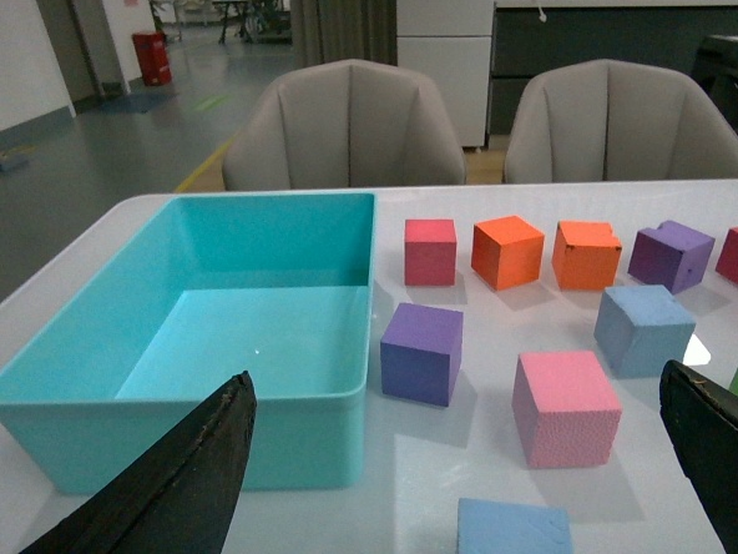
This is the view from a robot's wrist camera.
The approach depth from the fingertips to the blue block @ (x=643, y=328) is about 25.6 centimetres.
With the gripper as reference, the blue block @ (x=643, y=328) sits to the right.
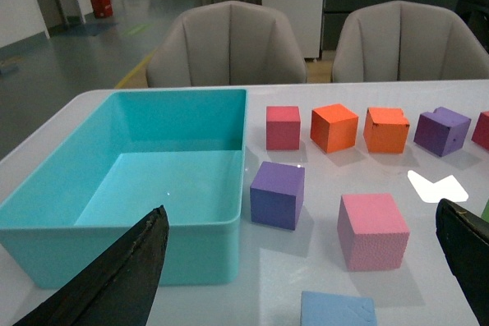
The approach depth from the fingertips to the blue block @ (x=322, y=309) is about 8.2 centimetres.
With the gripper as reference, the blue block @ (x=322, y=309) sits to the right.
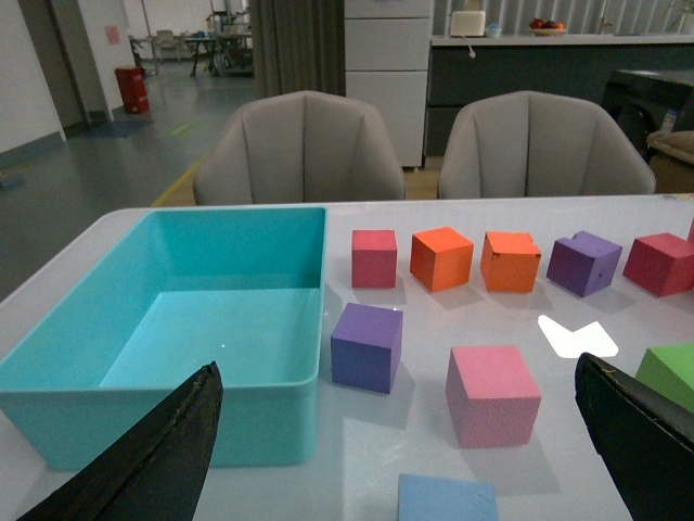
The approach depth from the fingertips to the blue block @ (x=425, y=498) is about 8.1 centimetres.
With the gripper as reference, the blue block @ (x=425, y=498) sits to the right.
